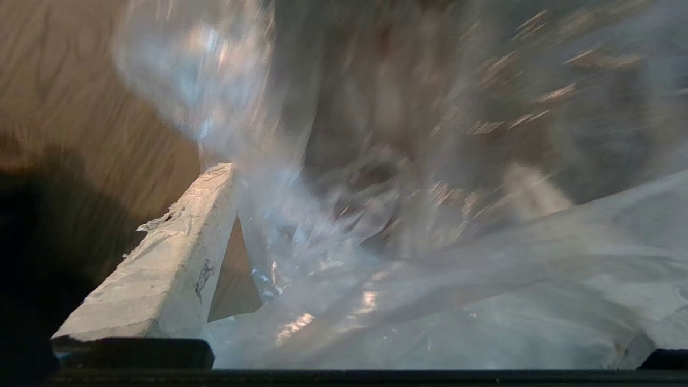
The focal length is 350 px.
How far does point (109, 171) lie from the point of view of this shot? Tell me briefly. I'd estimate 40.6 centimetres.
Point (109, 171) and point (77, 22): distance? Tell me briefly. roughly 15.9 centimetres
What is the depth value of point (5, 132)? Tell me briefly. Looks like 37.7 centimetres.
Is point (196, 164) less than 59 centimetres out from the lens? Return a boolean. True
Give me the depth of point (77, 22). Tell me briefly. Somewhere near 35.1 centimetres.
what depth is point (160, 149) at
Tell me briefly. About 40.6 centimetres from the camera.
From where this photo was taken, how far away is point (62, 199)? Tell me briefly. Maybe 41.1 centimetres.
